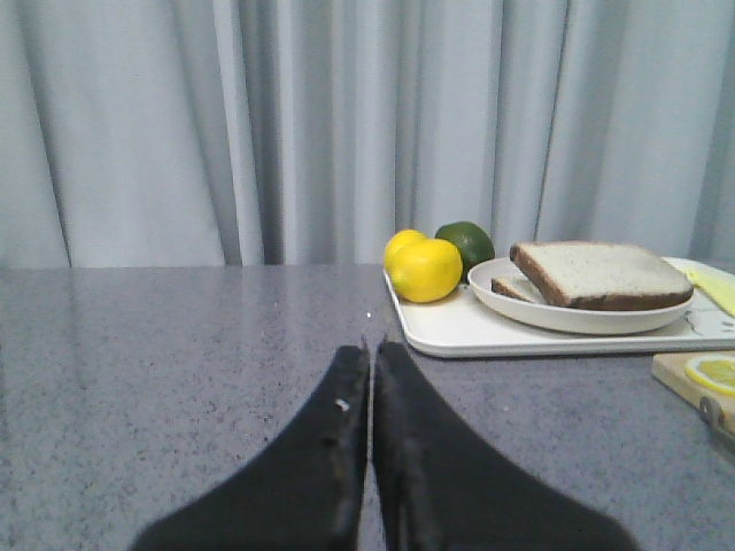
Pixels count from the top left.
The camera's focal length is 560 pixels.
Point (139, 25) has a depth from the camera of 0.660 meters.
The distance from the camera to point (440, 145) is 0.727 meters.
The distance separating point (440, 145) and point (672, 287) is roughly 0.338 meters.
